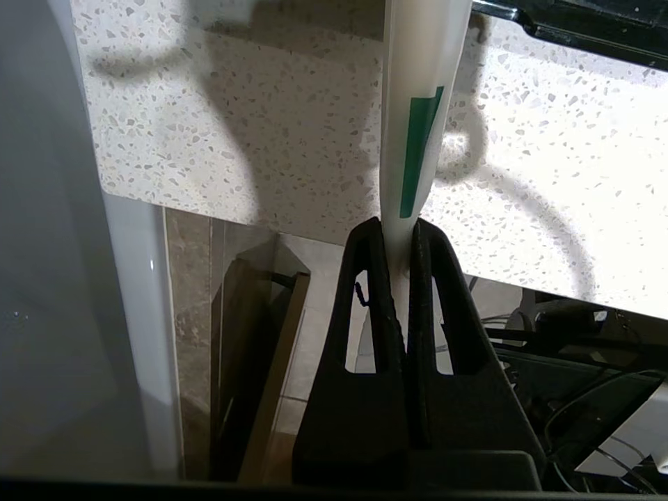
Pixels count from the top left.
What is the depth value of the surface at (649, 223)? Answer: Approx. 24.2 cm
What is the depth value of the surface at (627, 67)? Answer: Approx. 19.6 cm
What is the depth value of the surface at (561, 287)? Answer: Approx. 27.8 cm
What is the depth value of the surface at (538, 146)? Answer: Approx. 22.4 cm
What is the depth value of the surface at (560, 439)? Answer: Approx. 41.7 cm
